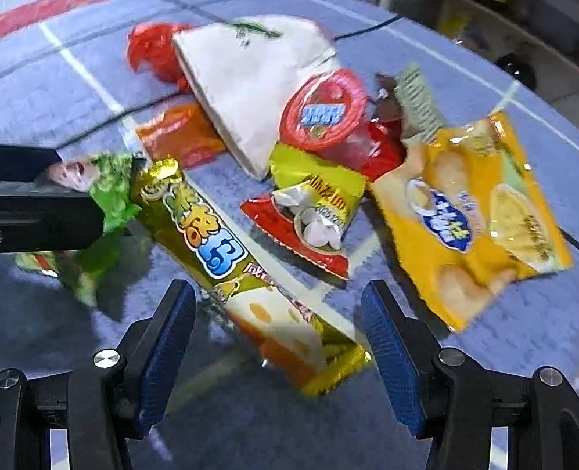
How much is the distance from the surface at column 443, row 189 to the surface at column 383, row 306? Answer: I'd say 10.9 cm.
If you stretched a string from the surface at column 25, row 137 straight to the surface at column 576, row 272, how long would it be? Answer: roughly 37.7 cm
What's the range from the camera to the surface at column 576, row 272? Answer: Approximately 17.5 cm.
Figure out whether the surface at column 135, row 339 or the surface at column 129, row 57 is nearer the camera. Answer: The surface at column 135, row 339 is nearer.
